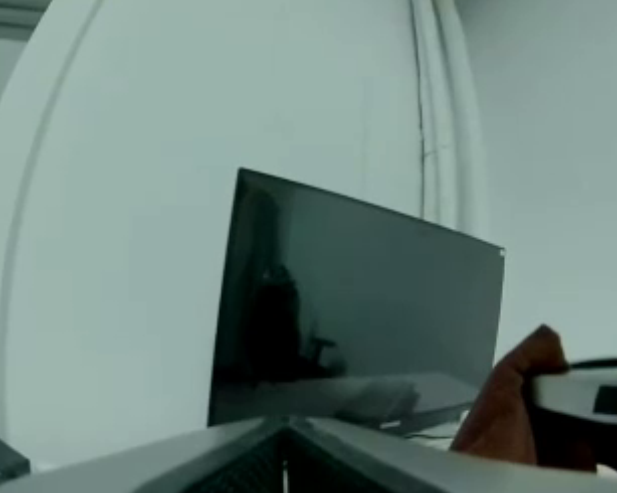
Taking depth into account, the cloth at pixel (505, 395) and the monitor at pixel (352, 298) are 27 cm apart.
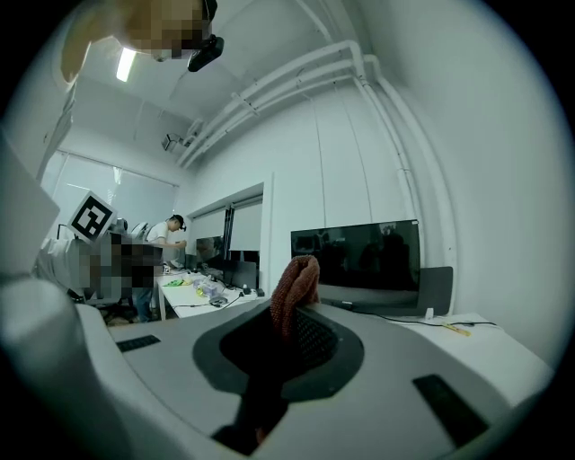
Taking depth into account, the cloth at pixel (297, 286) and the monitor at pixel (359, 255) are 55 cm apart.
